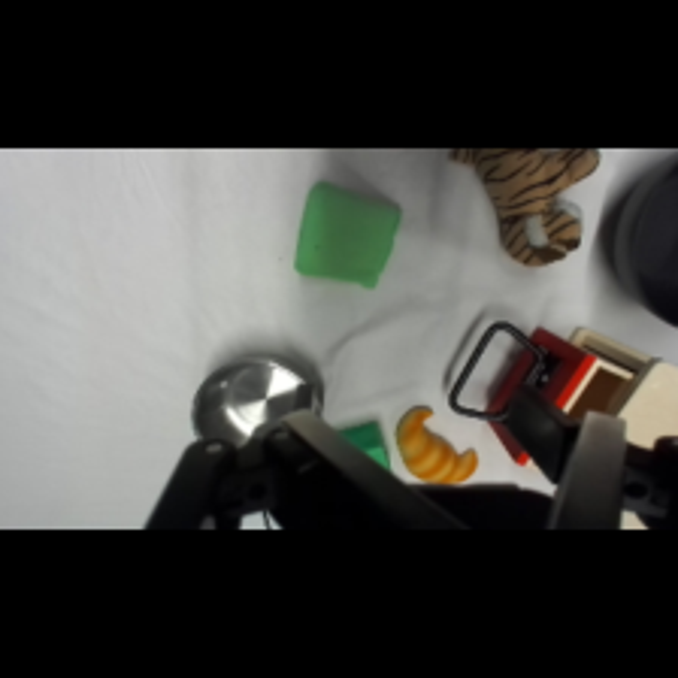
Question: Camera-to-drawer at x=582, y=379 range?
Answer: 31.3 centimeters

Question: Camera-to-croissant toy at x=434, y=446 range?
Answer: 43.3 centimeters

Question: Camera-to-pixel x=485, y=219 range?
Answer: 36.8 centimeters

Question: Camera-to-pixel x=19, y=379 range?
Answer: 41.6 centimeters

